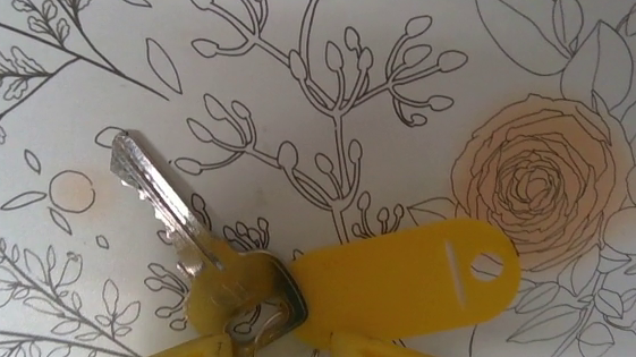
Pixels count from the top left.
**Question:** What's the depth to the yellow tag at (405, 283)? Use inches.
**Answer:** 3.8 in

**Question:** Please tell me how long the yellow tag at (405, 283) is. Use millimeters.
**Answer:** 48 mm

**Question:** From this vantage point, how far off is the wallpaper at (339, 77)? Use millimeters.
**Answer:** 87 mm

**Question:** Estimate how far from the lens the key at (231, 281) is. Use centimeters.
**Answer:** 9.3 cm

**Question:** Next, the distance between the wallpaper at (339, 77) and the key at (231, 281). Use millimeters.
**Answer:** 47 mm

